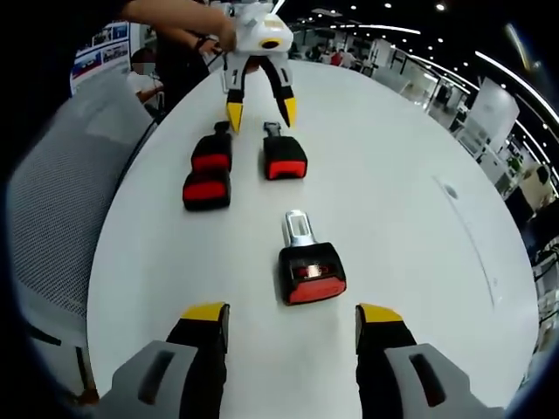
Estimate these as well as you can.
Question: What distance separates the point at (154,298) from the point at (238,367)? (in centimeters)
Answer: 10

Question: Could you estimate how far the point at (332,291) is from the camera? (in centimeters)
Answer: 14

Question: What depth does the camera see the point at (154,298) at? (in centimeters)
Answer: 13

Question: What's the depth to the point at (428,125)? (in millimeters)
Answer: 560

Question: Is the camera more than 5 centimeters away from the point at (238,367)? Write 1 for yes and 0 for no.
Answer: 1

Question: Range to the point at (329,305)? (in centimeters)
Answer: 15

